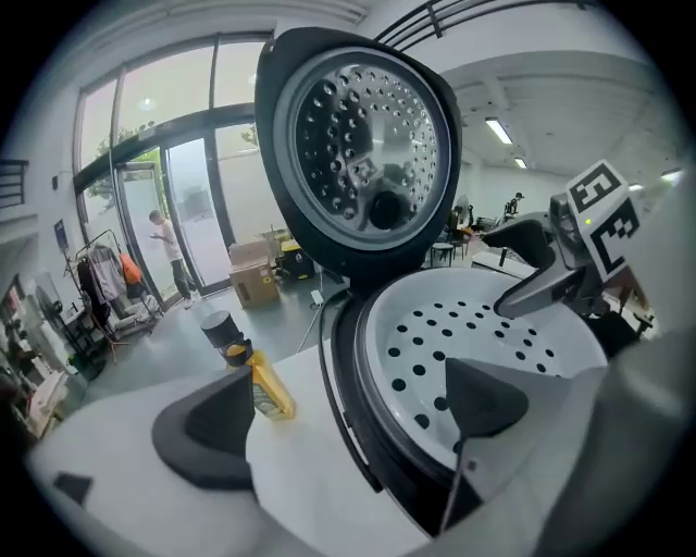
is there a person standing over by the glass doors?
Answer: yes, there is
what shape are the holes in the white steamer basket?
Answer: round
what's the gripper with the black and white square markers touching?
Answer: looks like the white basket's rim
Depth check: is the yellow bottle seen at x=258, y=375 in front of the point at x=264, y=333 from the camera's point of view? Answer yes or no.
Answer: Yes
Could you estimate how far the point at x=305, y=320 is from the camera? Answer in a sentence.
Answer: The image puts the point at x=305, y=320 at a depth of 1.57 m.
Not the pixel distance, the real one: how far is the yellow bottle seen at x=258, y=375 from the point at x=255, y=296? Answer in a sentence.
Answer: The distance of the yellow bottle seen at x=258, y=375 from the point at x=255, y=296 is about 1.94 m.
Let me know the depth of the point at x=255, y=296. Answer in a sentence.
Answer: The point at x=255, y=296 sits 1.80 m from the camera.
